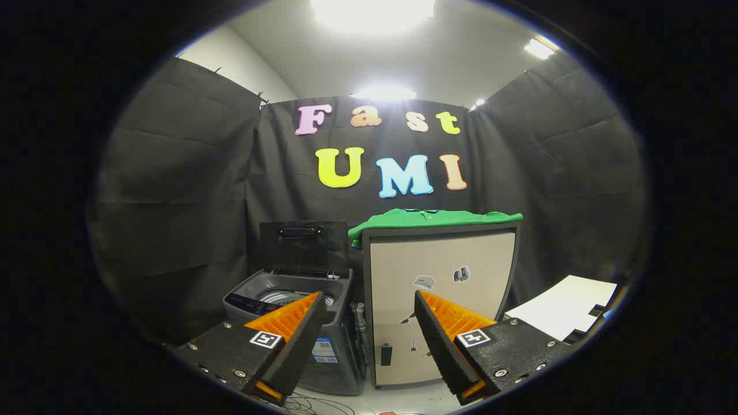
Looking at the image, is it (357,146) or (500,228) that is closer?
(500,228)

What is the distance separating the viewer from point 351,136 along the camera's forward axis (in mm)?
1223

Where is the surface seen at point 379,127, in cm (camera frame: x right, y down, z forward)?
(3.8, -73.4, 124.6)

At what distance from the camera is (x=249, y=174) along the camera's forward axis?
3.257 feet

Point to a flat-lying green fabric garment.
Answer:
(433, 219)

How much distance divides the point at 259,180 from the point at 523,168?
1.656 meters

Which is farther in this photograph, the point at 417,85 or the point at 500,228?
the point at 417,85

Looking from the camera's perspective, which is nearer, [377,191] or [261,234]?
[261,234]

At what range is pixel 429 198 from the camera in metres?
1.181

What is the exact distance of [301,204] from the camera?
110.2 cm

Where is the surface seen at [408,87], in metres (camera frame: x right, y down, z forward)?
(0.507, -2.184, 2.157)

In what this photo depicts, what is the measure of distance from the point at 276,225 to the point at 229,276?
1.861 feet

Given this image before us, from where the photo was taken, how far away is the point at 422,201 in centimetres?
118.0

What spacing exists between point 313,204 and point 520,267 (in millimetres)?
1367

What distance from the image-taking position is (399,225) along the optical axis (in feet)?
1.243

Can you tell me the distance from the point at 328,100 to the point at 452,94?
2.180m

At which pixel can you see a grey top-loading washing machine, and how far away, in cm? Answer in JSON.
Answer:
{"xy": [336, 329], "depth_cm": 38.7}

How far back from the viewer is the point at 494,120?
1.005 meters

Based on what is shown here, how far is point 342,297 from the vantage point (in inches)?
18.69
